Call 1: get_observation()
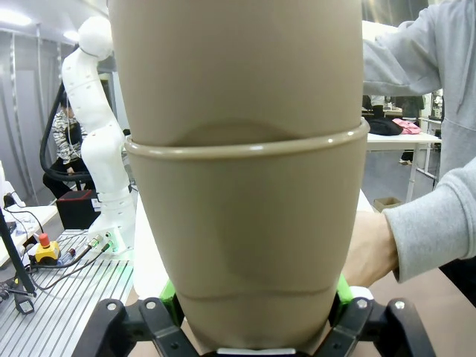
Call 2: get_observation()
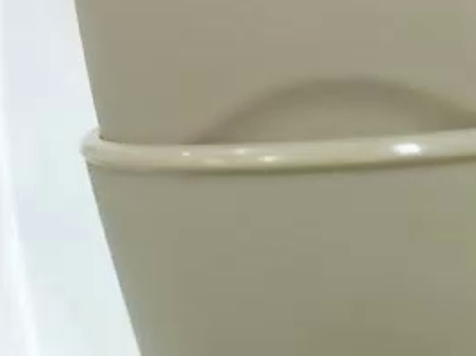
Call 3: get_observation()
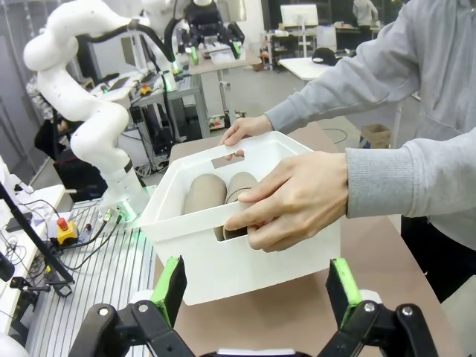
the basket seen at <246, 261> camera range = 36.0 cm
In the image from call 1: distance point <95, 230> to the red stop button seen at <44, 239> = 19.0 cm
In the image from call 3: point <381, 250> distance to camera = 55.0 cm
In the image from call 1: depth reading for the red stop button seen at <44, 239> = 71.5 cm
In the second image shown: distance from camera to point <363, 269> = 6.0 cm
